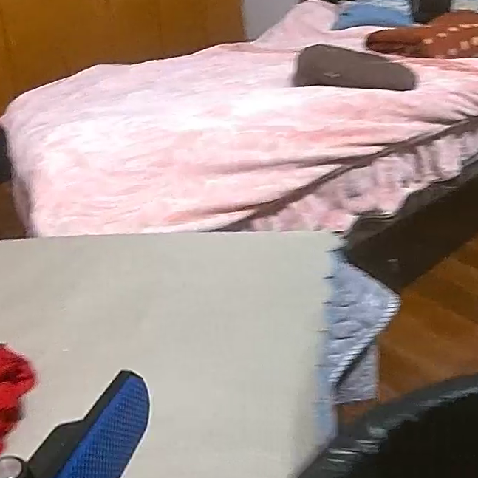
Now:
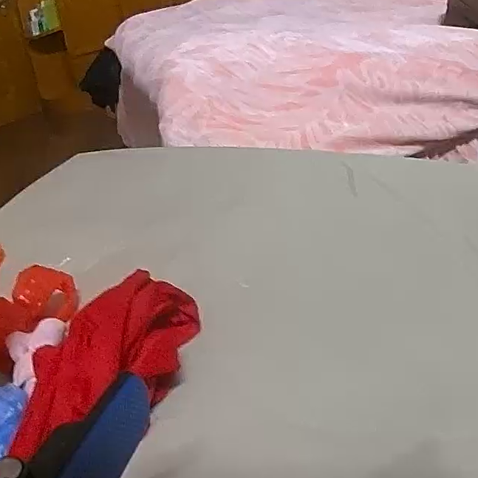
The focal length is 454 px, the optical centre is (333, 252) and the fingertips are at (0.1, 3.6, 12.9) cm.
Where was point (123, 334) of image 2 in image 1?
out of view
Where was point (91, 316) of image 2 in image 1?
out of view
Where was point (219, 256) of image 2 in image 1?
[54, 330]
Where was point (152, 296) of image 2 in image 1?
out of view
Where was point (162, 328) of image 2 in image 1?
[6, 382]
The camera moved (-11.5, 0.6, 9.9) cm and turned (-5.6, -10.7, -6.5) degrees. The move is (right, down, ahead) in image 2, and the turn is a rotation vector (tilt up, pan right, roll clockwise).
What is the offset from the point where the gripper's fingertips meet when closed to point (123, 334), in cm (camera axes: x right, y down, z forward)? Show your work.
In image 1: out of view, so can't triangulate
Depth ≈ 19.3 cm
Right of the camera ≈ -9.8 cm
Down from the camera ≈ 3.9 cm
Offset = (right, down, depth) - fingertips = (-9.8, 3.9, 19.3) - (0.1, 3.6, 12.9) = (-9.9, 0.3, 6.4) cm
Would the fingertips close on that exact spot? no
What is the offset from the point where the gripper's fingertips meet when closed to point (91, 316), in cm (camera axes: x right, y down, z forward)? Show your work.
In image 1: out of view, so can't triangulate
Depth ≈ 19.5 cm
Right of the camera ≈ -11.6 cm
Down from the camera ≈ 3.1 cm
Offset = (right, down, depth) - fingertips = (-11.6, 3.1, 19.5) - (0.1, 3.6, 12.9) = (-11.7, -0.5, 6.6) cm
Would the fingertips close on that exact spot? no
